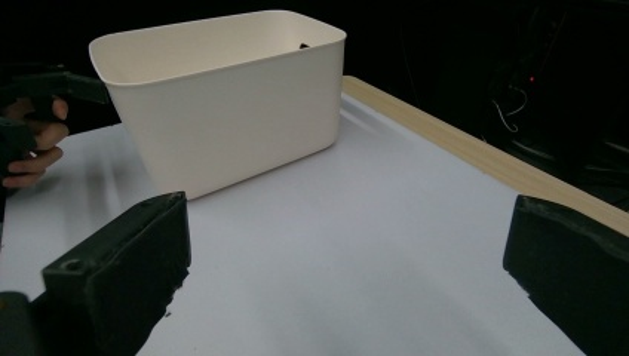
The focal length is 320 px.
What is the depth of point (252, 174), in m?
0.389
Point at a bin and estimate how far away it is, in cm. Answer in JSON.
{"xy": [239, 97], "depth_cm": 32.2}
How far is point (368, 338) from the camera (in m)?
0.245
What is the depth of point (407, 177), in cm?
39.4
